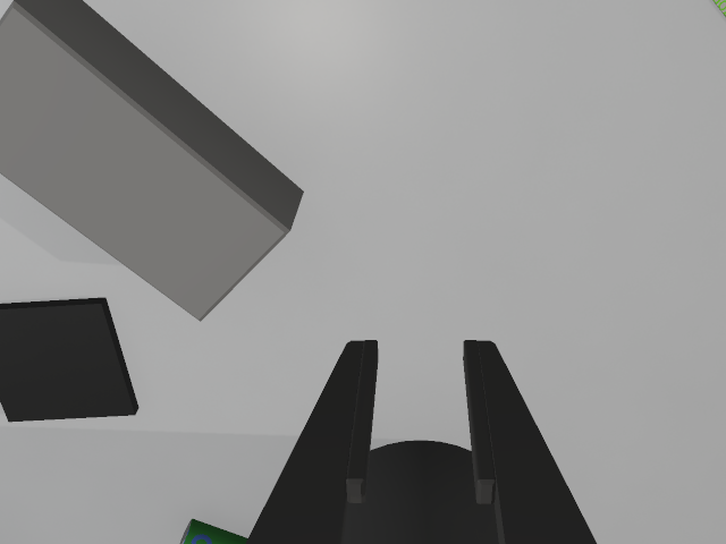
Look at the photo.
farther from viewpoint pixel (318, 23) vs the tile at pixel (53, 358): The tile at pixel (53, 358)
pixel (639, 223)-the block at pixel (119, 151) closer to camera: The block at pixel (119, 151)
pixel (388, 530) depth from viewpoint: 235 mm
